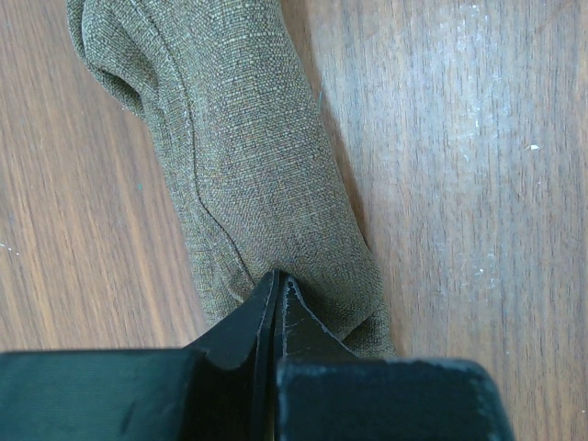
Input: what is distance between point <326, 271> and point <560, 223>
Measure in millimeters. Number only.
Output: 88
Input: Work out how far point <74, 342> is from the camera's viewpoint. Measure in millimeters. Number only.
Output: 192
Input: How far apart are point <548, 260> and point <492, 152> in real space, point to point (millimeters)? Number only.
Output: 46
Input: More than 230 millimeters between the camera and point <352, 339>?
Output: Nope.
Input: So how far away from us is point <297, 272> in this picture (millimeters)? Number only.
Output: 138
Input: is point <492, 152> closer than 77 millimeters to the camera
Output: Nope.
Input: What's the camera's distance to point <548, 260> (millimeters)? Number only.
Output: 133
